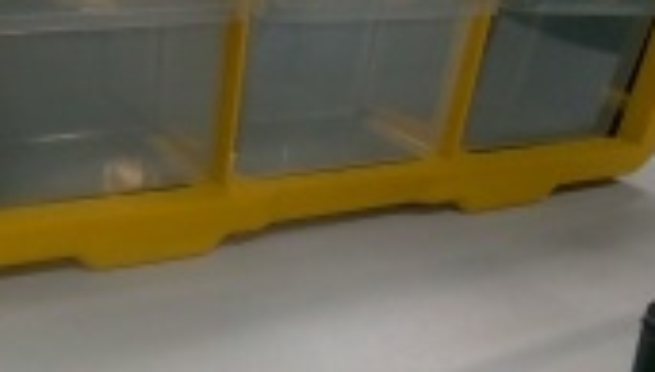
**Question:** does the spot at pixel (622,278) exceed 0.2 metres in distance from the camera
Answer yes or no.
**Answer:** Yes.

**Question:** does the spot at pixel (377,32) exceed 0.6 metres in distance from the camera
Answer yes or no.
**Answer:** No.

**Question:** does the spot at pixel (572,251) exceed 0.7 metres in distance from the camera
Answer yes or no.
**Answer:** No.

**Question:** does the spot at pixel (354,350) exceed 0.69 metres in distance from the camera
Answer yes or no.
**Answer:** No.

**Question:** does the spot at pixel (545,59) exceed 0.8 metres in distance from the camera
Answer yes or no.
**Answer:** No.

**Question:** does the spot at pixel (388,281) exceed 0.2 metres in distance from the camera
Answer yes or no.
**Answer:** Yes.

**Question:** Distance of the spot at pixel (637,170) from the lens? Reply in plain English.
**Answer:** The spot at pixel (637,170) sits about 0.487 metres away.

